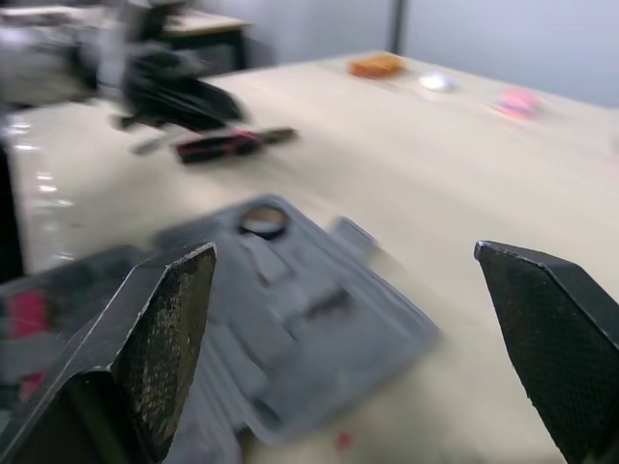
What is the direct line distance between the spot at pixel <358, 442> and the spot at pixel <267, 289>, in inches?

Best guess: 4.5 inches.

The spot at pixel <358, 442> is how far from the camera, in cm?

Somewhere near 18.8 centimeters.

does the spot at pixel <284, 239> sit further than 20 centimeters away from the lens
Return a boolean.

true

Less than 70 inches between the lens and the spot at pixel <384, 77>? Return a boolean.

true

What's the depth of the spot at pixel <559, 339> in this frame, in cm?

Roughly 6.9 centimeters from the viewpoint.

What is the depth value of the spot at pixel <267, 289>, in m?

The depth is 0.264 meters.

